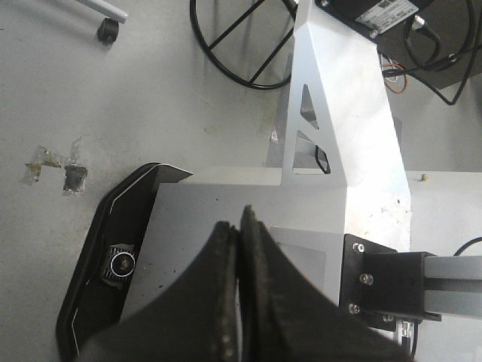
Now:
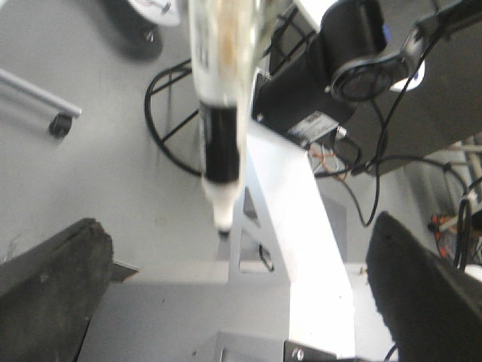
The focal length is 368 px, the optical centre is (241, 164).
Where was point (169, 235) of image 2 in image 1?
[219, 144]
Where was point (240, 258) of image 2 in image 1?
[294, 161]
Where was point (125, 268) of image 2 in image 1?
[179, 172]
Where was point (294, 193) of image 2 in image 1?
[358, 90]
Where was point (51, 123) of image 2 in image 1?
[99, 28]
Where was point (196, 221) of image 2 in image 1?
[244, 131]
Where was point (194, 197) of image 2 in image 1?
[242, 107]
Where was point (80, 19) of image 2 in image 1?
out of view
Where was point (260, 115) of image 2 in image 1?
[324, 1]
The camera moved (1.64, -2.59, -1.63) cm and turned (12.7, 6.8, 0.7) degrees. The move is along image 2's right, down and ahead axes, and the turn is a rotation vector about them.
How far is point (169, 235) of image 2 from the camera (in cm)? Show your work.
Match in image 1: (219, 144)
Lens distortion: small
With the camera's turn undone = (219, 144) rotated by (-12.7, -6.8, -0.7) degrees = (174, 227)
Parallax in y = 227 − 235 = -8 px, too small to triangulate
Depth by eye ≈ 117.8 cm
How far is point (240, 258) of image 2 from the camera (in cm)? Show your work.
Match in image 1: (294, 161)
Lens distortion: small
With the camera's turn undone = (294, 161) rotated by (-12.7, -6.8, -0.7) degrees = (251, 243)
Parallax in y = 243 − 258 = -15 px
Pixels from centre = 243 − 164 = 79 px
Depth = (focal length × move down − pixels from centre × move ahead) ÷ parallax = (368 × (-2.59) − 79 × (-1.63)) ÷ (-15) = (-953.12 − (-128.77)) ÷ (-15) = -824.35 ÷ (-15) = 55.0 cm
